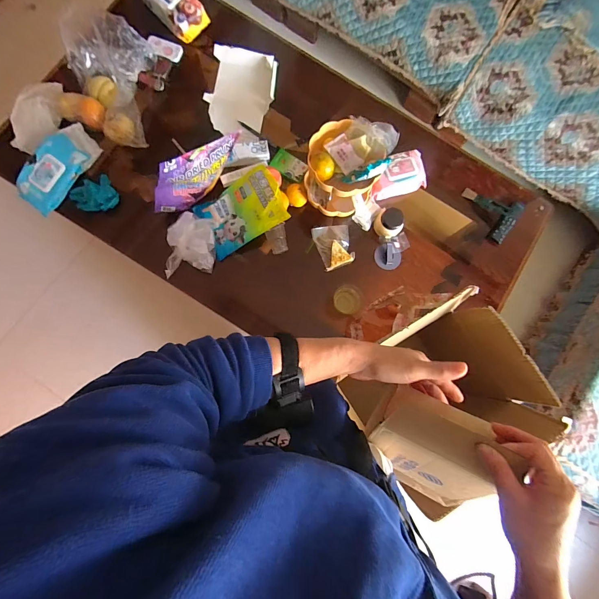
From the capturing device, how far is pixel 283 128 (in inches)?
42.57

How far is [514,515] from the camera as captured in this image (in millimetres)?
318

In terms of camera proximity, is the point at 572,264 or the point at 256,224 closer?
the point at 256,224

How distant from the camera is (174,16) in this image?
1049 mm

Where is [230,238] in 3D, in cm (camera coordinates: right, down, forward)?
(-21.4, -18.7, 96.9)

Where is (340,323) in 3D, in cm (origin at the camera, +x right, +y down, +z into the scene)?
(12.7, 7.8, 97.9)

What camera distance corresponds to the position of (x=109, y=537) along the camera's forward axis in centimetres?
11.0

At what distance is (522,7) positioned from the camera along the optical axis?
4.313ft

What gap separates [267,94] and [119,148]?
0.729 metres

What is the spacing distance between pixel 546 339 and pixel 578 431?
1.483 ft

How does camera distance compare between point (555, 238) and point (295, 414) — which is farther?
point (555, 238)

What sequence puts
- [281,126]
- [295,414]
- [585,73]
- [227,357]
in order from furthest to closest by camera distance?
1. [585,73]
2. [281,126]
3. [295,414]
4. [227,357]

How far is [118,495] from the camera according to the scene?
0.123 meters

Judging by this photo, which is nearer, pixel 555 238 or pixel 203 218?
pixel 203 218

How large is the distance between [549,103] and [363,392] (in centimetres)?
139.9

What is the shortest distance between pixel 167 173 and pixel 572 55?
164.2 centimetres

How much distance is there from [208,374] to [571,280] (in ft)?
6.208

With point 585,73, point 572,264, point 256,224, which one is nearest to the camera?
point 256,224

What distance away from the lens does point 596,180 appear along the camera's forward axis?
1.330 meters

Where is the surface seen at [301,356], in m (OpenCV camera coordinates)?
(0.002, 0.066, 0.355)

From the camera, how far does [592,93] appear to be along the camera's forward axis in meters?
1.276

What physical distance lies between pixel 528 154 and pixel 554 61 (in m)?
0.334

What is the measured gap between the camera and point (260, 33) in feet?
3.722
